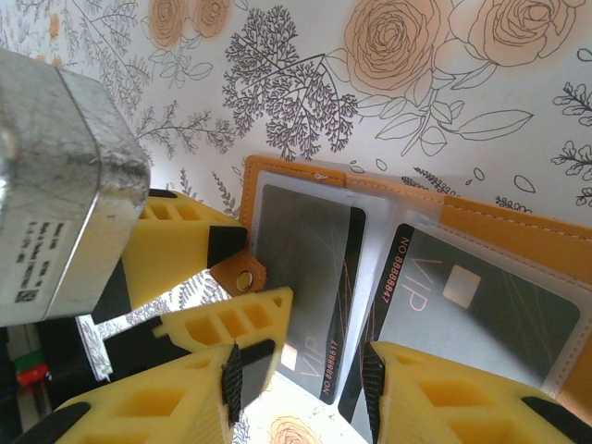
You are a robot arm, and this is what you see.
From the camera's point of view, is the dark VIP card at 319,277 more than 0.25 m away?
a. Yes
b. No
b
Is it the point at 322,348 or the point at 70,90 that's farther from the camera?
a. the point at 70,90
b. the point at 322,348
b
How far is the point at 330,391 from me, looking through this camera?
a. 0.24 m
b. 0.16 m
b
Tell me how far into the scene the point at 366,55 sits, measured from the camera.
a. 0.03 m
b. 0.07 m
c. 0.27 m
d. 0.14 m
d
